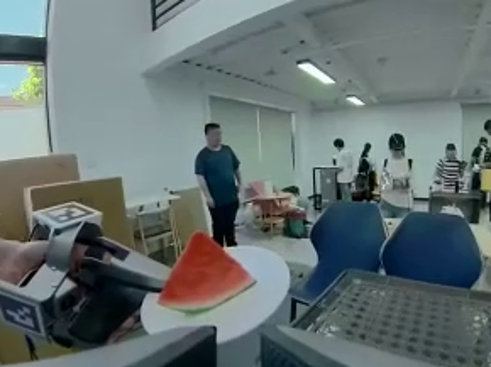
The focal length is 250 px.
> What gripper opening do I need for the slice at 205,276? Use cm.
About 5.6 cm.
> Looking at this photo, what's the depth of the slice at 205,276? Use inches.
About 8.8 in.
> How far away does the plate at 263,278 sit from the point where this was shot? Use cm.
About 24.3 cm.
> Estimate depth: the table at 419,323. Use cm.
About 58.4 cm.
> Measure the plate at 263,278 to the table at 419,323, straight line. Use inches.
About 25.0 in.
